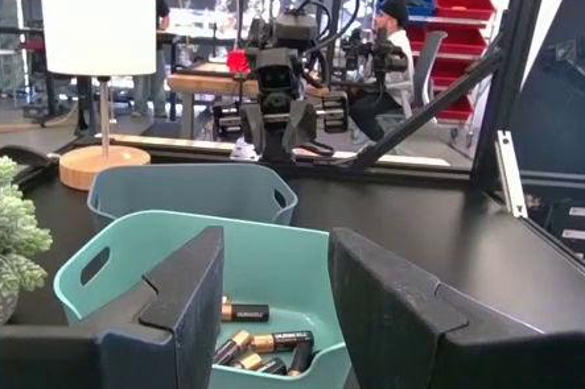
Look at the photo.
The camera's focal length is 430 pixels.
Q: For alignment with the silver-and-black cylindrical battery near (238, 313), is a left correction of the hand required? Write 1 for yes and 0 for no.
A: 1
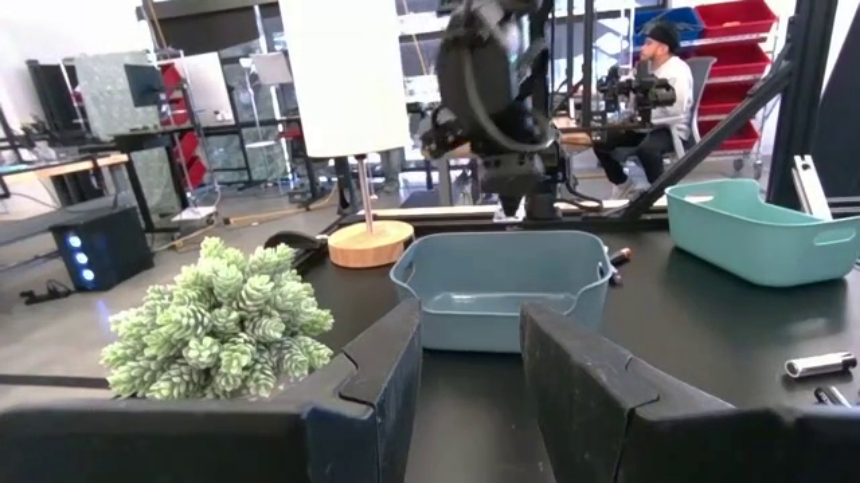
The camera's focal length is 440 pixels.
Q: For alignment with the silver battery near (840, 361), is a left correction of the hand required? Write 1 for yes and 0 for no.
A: 0
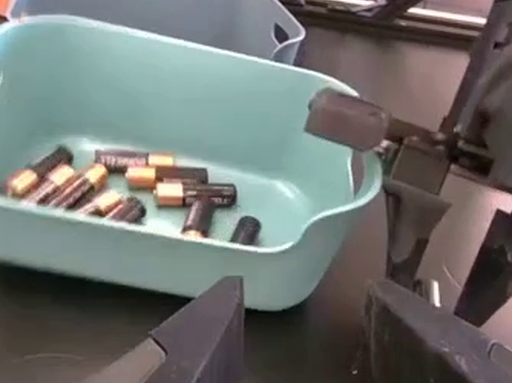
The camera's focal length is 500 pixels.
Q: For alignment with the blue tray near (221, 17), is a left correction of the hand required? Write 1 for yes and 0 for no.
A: 1
